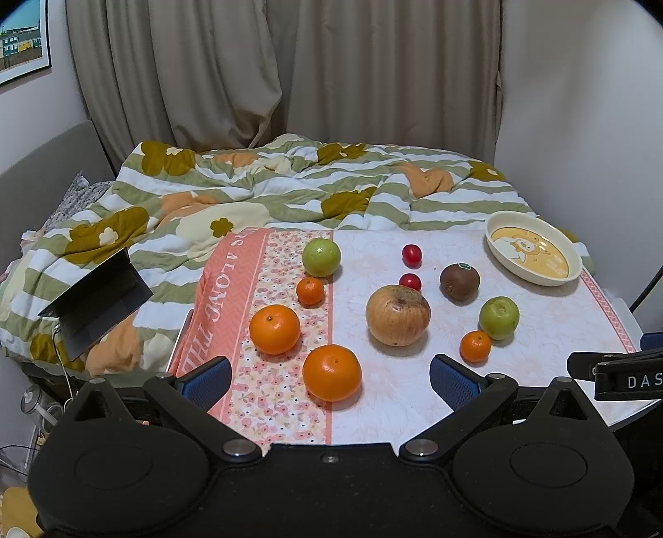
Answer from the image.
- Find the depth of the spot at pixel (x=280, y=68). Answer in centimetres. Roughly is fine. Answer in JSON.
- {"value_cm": 116}
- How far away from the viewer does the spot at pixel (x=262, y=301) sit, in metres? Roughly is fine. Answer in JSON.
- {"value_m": 0.41}
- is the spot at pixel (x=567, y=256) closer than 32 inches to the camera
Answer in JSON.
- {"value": true}
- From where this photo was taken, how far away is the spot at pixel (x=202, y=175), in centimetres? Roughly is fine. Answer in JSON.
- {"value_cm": 102}
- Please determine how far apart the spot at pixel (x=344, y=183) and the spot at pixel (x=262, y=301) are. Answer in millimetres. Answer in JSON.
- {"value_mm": 748}
